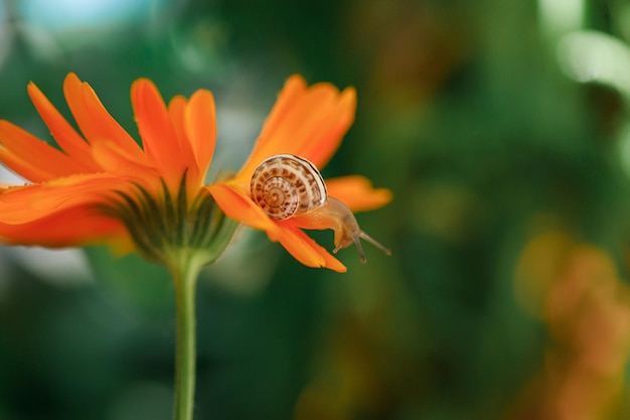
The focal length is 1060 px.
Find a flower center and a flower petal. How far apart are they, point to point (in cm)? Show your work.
Flower center: at (172, 223), depth ≈ 17.8 cm
Flower petal: at (274, 228), depth ≈ 14.4 cm
Offset across the image ≈ 1.9 cm
Depth offset = 17.8 − 14.4 = 3.4 cm
Total distance = √(offset across the image² + depth offset²) = √(1.9² + 3.4²) = 3.9 cm
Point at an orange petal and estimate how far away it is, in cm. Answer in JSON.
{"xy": [304, 124], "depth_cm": 17.4}
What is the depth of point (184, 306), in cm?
15.9
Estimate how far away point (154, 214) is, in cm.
17.7
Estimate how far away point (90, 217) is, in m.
0.18
